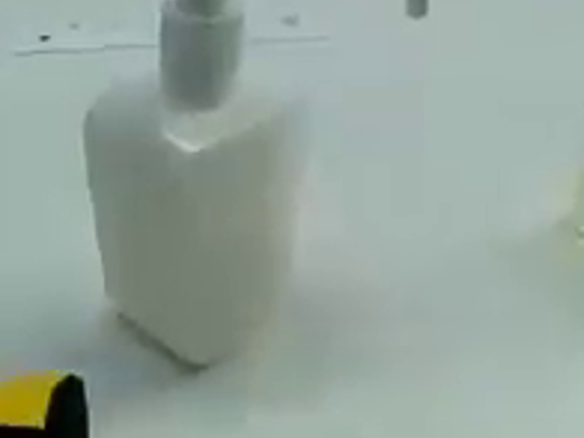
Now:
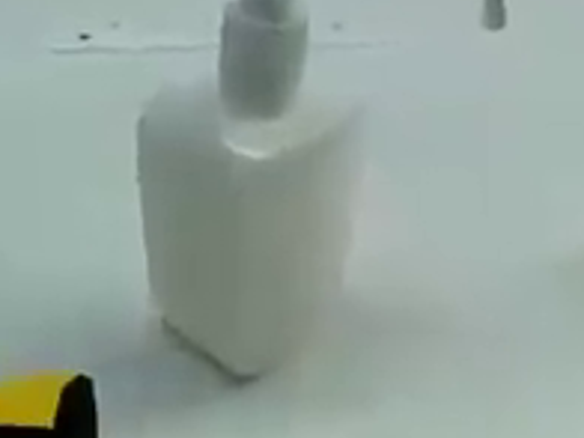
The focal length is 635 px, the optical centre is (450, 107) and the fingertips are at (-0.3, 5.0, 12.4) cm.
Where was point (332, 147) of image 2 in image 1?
[276, 138]
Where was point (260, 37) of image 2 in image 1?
[195, 32]
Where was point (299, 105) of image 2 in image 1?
[236, 97]
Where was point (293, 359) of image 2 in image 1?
[246, 347]
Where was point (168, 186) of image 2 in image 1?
[116, 180]
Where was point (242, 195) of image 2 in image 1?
[182, 186]
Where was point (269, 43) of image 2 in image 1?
[204, 37]
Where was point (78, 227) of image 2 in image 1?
[38, 227]
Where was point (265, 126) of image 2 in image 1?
[202, 119]
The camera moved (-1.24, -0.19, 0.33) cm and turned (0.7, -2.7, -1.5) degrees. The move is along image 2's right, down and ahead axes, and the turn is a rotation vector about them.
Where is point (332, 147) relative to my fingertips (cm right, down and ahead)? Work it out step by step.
In image 1: (276, 138)
Lens distortion: too large to triangulate
Depth by eye ≈ 22.8 cm
Right of the camera = (x − centre x) × depth / focal length = (332 − 450) × 22.8 / 635 = -4.2 cm
Down from the camera = (y − centre y) × depth / focal length = (147 − 107) × 22.8 / 635 = 1.4 cm
Offset = (right, down, depth) − fingertips = (-4.2, 1.4, 22.8) − (-0.3, 5.0, 12.4) = (-3.9, -3.6, 10.4) cm
Between the fingers? no
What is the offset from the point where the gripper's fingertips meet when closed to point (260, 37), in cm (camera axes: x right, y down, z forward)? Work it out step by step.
In image 1: (195, 32)
Lens distortion: too large to triangulate
Depth by eye ≈ 20.0 cm
Right of the camera ≈ -6.2 cm
Down from the camera ≈ -2.3 cm
Offset = (right, down, depth) − fingertips = (-6.2, -2.3, 20.0) − (-0.3, 5.0, 12.4) = (-5.9, -7.3, 7.6) cm
Between the fingers? no
